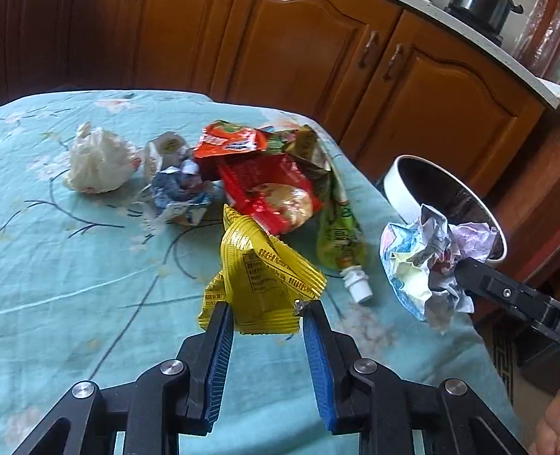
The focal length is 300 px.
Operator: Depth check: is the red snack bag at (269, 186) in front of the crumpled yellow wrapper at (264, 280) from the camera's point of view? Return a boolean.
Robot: False
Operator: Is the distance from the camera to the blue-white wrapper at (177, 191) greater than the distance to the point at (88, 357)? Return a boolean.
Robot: True
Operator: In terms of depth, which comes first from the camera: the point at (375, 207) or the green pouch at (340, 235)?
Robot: The green pouch at (340, 235)
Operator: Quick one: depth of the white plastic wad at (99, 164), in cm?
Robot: ~19.2 cm
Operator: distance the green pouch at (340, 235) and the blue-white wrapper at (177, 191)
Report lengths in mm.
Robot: ~124 mm
